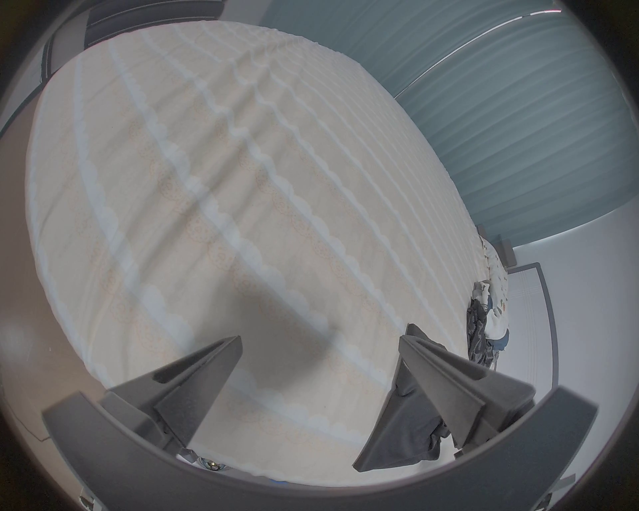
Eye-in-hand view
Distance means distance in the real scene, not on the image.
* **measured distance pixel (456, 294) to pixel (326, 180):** 17.7in
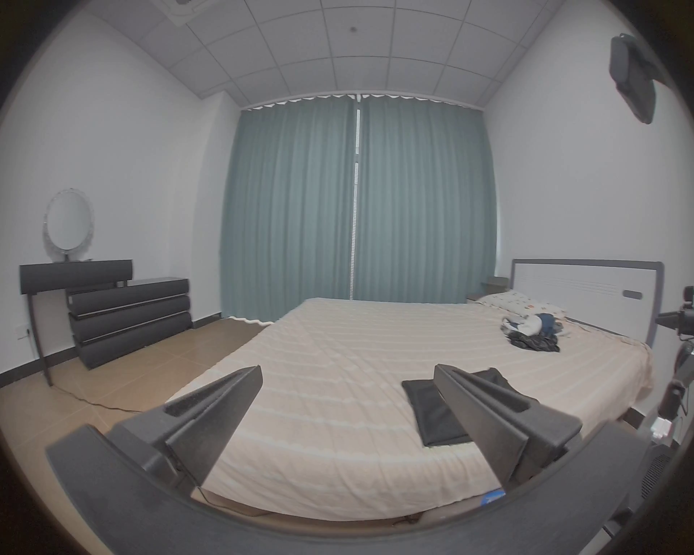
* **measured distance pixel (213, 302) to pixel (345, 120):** 105.7in
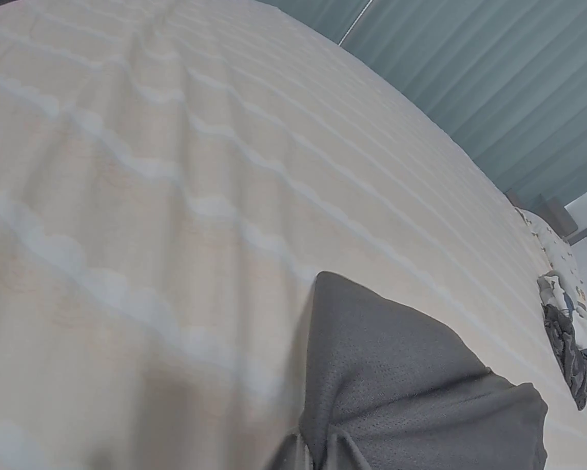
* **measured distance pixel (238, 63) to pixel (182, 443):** 15.6in
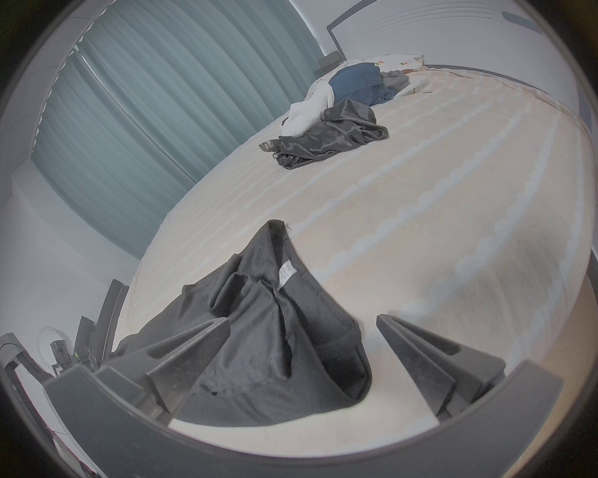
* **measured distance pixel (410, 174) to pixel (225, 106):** 62.6in
